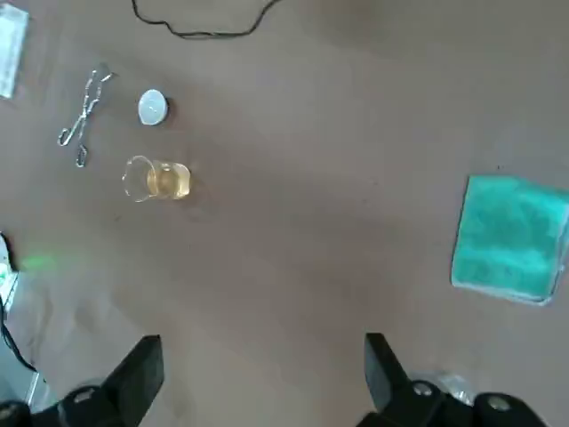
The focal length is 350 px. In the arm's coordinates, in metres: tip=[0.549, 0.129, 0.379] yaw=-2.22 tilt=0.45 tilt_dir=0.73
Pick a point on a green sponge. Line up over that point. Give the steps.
Green sponge: at (510, 248)
Spot straight below the gripper: (394, 244)
Gap right in the picture ≈ 0.142 m
Gap up in the picture ≈ 0.002 m
Picture right, in the arm's axes = (cos(yaw), sin(yaw)) = (cos(-2.22), sin(-2.22)) = (-0.605, -0.797)
Picture up, in the arm's axes = (-sin(yaw), cos(yaw)) = (0.797, -0.605)
Move = gap right × picture right + gap up × picture up = 0.142 × (-0.605, -0.797) + 0.002 × (0.797, -0.605) = (-0.084, -0.114) m
Target = tip + move = (0.549, 0.129) + (-0.084, -0.114) = (0.465, 0.015) m
Distance to move = √((-0.084)² + (-0.114)²) = 0.142 m
Lined up to begin with (within 0.02 m)? 0.142 ≥ 0.02, so no
